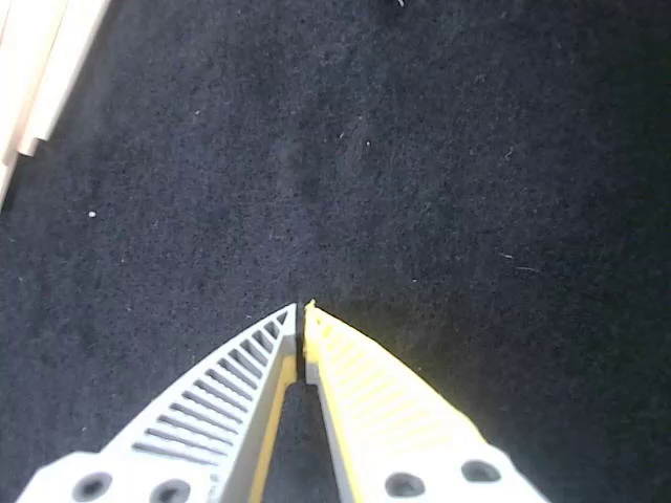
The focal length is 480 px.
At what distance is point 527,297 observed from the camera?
0.132 meters

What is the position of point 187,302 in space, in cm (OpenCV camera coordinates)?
(-4.2, 1.7, 14.6)

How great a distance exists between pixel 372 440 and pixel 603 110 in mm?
112

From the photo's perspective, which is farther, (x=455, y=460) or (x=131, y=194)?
(x=131, y=194)

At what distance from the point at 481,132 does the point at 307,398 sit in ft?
0.298

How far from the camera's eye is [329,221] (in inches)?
5.57

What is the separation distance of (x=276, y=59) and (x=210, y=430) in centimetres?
11.0

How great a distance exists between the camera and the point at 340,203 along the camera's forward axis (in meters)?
0.141

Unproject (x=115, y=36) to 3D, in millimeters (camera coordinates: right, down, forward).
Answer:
(-68, -68, 156)

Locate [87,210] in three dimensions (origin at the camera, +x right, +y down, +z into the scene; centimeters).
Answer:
(-7.6, -1.1, 15.3)

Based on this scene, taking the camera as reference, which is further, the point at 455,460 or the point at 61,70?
the point at 61,70

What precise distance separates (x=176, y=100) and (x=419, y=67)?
0.249ft

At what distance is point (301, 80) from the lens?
14.6cm

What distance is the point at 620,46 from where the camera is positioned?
0.135m

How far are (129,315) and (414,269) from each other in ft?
0.290

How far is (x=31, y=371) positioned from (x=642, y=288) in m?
0.182

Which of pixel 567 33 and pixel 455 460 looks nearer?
pixel 455 460

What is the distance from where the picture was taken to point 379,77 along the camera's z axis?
0.143 meters

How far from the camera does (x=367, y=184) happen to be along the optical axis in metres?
0.141

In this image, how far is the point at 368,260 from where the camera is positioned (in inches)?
5.47

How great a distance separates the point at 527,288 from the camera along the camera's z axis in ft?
0.435
